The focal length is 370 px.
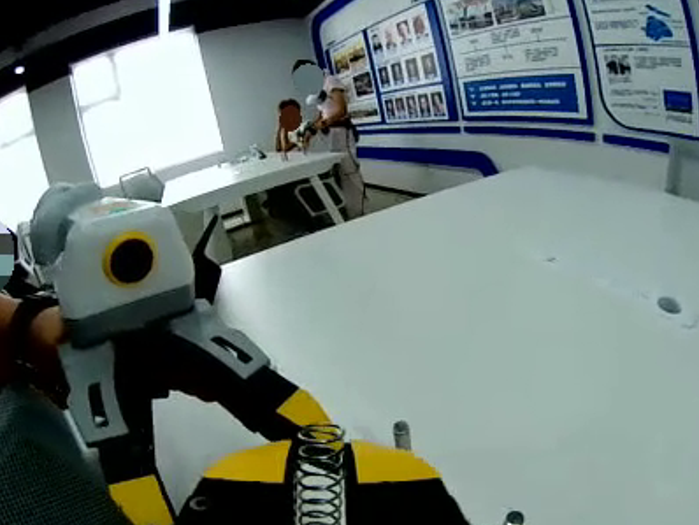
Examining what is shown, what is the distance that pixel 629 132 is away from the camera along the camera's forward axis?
5.116 feet

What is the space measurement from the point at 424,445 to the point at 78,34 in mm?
5045

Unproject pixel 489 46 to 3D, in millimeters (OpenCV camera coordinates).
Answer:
(1017, -1532, 2186)

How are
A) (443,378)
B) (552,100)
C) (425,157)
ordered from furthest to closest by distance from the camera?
1. (425,157)
2. (552,100)
3. (443,378)

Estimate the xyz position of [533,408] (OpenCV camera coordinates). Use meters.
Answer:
(0.167, 0.129, 0.286)

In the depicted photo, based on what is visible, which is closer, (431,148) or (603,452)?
(603,452)

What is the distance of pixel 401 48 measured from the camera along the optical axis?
299.0 centimetres

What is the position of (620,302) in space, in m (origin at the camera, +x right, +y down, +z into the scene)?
(0.352, 0.049, 0.383)

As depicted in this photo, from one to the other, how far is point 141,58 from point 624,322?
15.950ft

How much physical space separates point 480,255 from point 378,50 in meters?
3.415

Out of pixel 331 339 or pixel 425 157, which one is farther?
pixel 425 157

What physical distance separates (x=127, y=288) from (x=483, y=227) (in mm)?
659

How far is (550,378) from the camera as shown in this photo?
0.311 metres

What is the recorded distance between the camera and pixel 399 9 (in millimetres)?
2762

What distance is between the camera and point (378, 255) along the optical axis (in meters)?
0.665

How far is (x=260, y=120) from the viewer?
4.295 m

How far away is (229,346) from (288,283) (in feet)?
1.457

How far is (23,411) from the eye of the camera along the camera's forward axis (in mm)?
189

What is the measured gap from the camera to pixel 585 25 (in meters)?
1.473

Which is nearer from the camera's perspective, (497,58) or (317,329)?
(317,329)

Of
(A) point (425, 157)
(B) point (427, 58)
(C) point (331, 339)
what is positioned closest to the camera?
(C) point (331, 339)

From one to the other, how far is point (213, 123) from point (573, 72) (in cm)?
384.1

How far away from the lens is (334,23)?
369.4 cm
